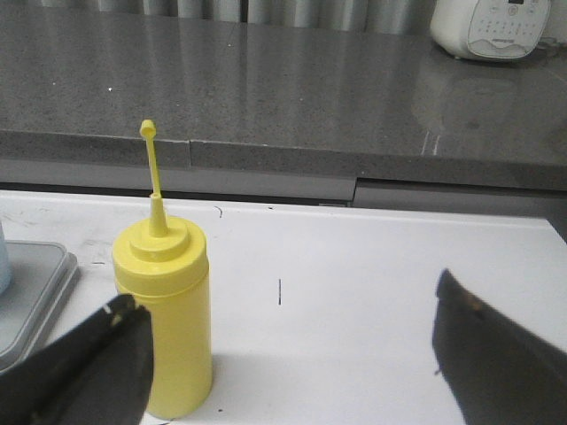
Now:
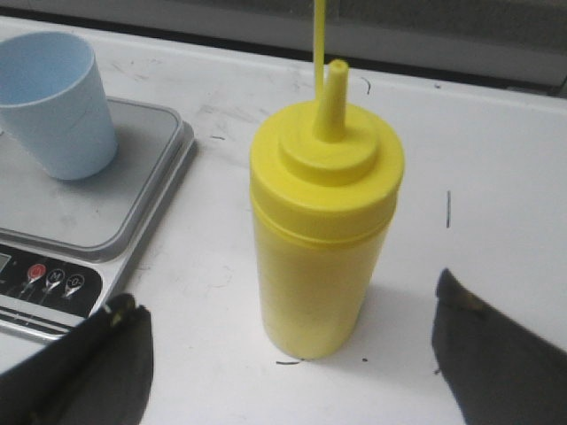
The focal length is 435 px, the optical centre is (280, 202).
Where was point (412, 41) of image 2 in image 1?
[246, 178]
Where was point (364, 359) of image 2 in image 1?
[220, 410]
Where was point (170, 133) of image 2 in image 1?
[57, 261]
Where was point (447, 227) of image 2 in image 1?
[279, 304]
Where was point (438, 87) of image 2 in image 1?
[271, 208]
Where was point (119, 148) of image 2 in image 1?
[12, 278]
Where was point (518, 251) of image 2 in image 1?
[330, 313]
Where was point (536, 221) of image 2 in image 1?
[341, 291]
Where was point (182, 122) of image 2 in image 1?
[67, 253]
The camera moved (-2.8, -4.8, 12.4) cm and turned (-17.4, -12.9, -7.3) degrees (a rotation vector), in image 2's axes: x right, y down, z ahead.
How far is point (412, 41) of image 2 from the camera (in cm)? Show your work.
In image 1: (246, 178)
Lens distortion: small
Corrected for the turn = (246, 178) rotated by (17.4, 12.9, 7.3) degrees = (359, 40)
Shift in x = 359 - 412 = -53 px
Pixels from centre = 359 - 280 = 79 px
Depth = (focal length · move right - pixels from centre · move ahead) / shift = (435 · (-2.8) - 79 · 12.4) / (-53) = (-1218 - 979.6) / (-53) = -2197.6 / (-53) = 41.5 cm
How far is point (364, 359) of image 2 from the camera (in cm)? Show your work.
In image 1: (220, 410)
Lens distortion: small
Corrected for the turn = (220, 410) rotated by (17.4, 12.9, 7.3) degrees = (304, 261)
Shift in y = 261 - 359 = -98 px
Pixels from centre = 261 - 202 = 59 px
Depth = (focal length · move down - pixels from centre · move ahead) / shift = (435 · (-4.8) - 59 · 12.4) / (-98) = (-2088 - 731.6) / (-98) = -2819.6 / (-98) = 28.8 cm
